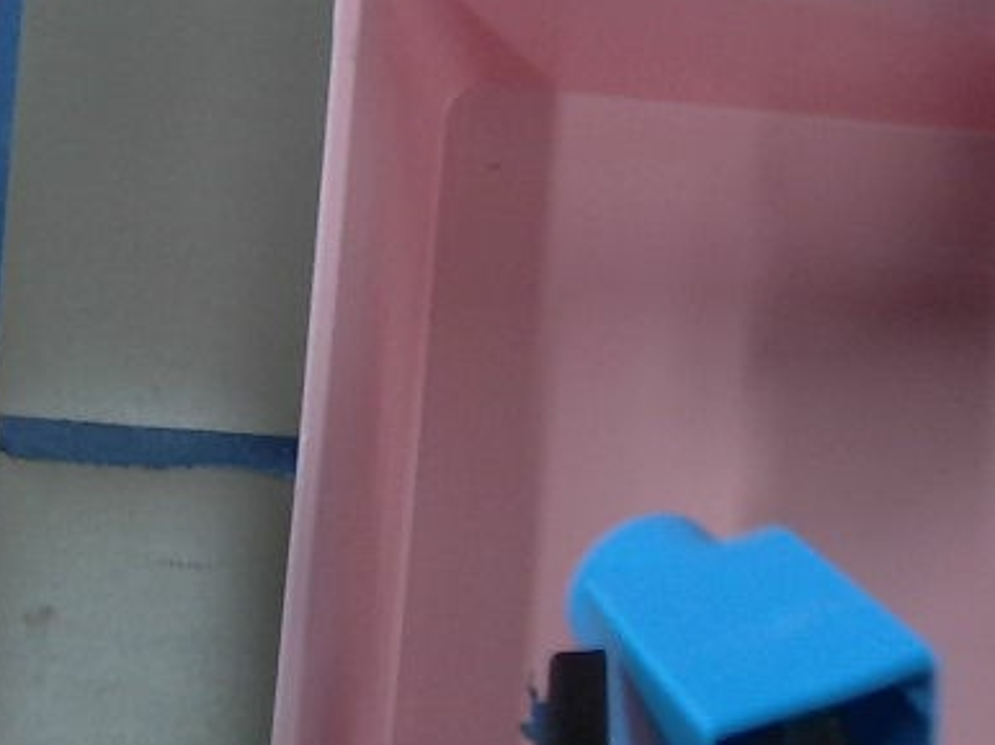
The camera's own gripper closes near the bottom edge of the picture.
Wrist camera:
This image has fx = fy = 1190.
Query: Where along the depth axis is the blue block, counting from the camera (cm)? Roughly is fine. Reply in plain English.
Result: Approximately 17cm.
